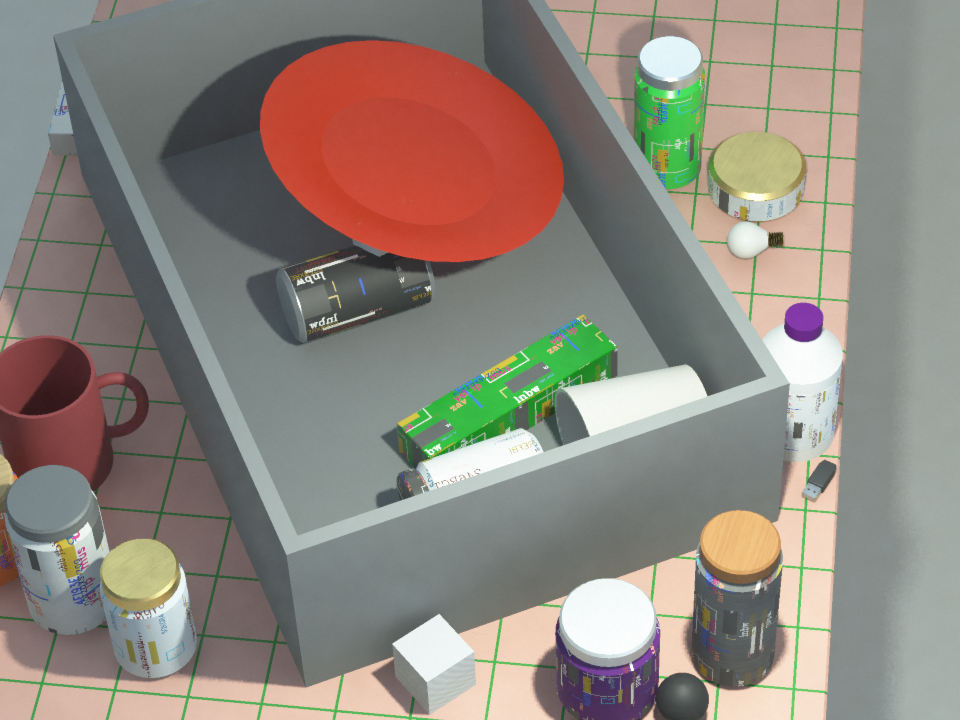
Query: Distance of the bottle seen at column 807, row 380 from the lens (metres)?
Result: 2.09
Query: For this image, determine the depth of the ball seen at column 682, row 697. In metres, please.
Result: 1.97
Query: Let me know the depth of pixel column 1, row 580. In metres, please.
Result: 2.10
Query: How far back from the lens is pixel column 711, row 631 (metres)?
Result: 1.97
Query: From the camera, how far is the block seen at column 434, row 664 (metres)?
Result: 1.99
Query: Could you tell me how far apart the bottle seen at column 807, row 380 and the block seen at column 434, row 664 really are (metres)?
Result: 0.37
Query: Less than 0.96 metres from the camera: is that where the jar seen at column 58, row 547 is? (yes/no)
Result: no
